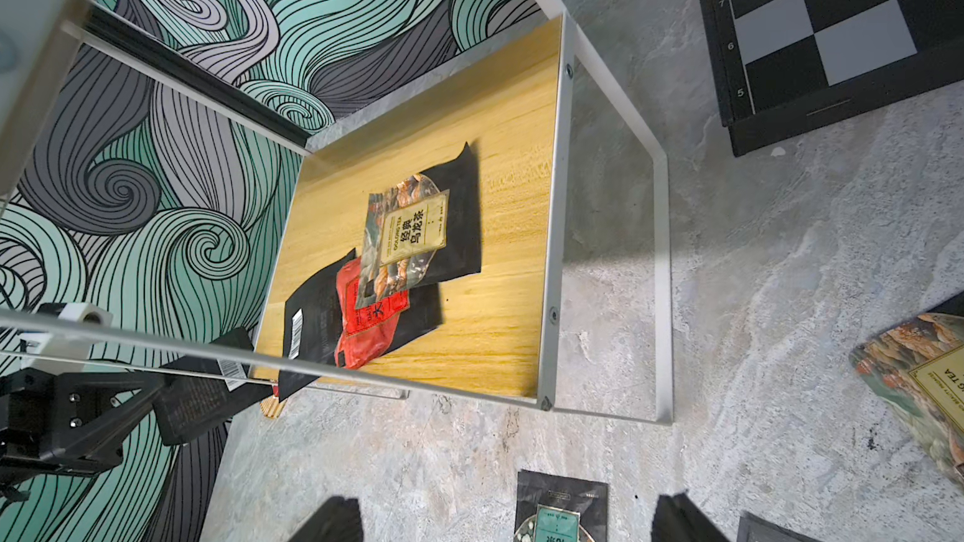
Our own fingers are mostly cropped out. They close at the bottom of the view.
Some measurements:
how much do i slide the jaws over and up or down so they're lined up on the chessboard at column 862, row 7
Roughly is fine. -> Right: 216 millimetres, up: 112 millimetres.
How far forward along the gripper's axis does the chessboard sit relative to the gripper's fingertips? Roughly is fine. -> 232 millimetres.
